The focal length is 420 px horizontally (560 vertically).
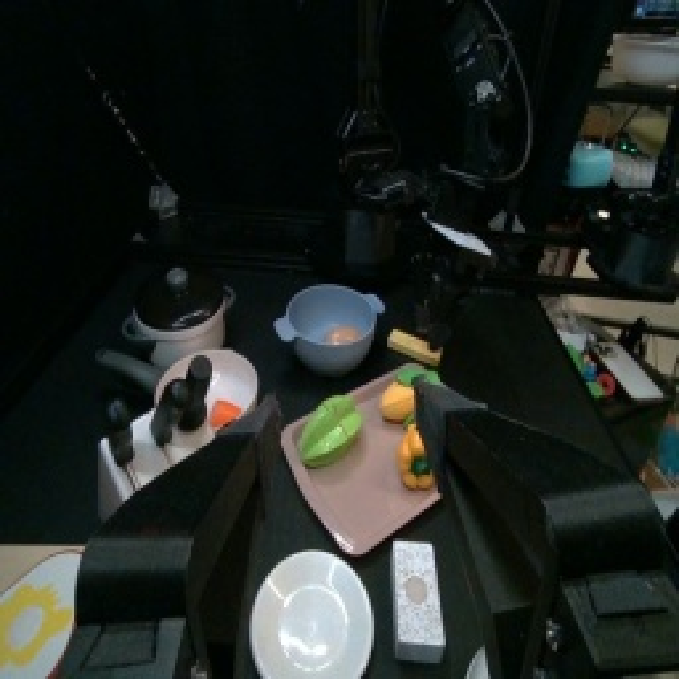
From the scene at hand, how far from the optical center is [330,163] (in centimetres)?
95.6

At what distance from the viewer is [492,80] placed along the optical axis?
0.565 meters

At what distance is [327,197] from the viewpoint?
0.985 metres

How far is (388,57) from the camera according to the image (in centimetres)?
84.3
